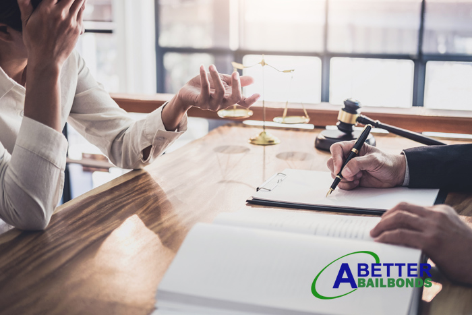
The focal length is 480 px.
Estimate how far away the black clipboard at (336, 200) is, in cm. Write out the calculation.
Endpoints: (253, 195), (443, 203)
True size ≈ 37.2 cm
Size in pixels = √((443 - 253)² + (203 - 195)²) = 190 px
Depth = focal length · true size / size in pixels = 480 · 37.2 / 190 = 94.0 cm
